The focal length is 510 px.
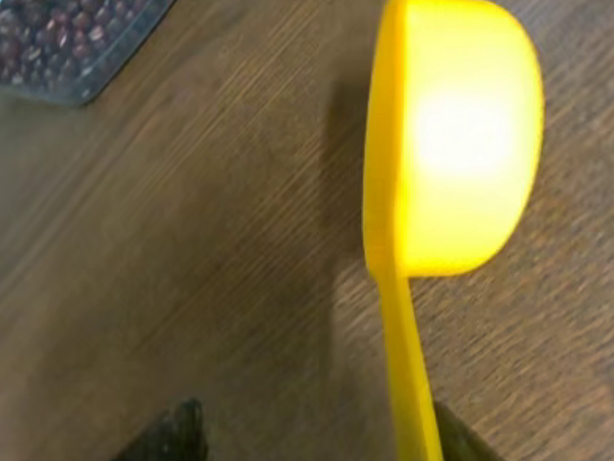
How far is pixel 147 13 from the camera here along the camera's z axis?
213mm

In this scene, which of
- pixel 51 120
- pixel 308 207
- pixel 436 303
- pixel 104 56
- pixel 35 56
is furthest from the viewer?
pixel 51 120

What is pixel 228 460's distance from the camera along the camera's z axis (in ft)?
0.549

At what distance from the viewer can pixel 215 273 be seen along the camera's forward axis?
184 millimetres

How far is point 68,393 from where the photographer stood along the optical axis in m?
0.210

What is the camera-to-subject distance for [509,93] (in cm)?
10.7

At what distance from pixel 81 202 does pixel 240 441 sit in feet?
0.422

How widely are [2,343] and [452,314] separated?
0.682 feet

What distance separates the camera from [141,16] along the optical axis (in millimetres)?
212

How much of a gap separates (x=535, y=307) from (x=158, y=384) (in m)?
0.132

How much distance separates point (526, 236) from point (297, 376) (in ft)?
0.262

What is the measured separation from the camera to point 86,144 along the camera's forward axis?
23.4cm

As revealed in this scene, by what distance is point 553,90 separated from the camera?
0.456ft

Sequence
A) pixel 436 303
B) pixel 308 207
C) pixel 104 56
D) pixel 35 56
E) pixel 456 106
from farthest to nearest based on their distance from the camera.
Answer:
pixel 104 56, pixel 35 56, pixel 308 207, pixel 436 303, pixel 456 106

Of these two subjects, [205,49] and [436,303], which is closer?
[436,303]

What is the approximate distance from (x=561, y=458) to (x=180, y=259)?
0.138 metres

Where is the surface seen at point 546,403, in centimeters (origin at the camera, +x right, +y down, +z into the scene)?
(6.0, 4.3, 12.6)

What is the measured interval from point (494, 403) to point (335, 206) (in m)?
0.074

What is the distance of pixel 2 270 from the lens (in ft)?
0.814

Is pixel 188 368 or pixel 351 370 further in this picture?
pixel 188 368

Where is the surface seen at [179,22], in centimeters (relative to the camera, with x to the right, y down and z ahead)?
(-5.4, -8.8, 21.8)

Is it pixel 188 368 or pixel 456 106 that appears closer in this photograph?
pixel 456 106

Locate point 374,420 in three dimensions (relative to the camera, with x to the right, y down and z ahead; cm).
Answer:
(2.0, 5.5, 14.6)
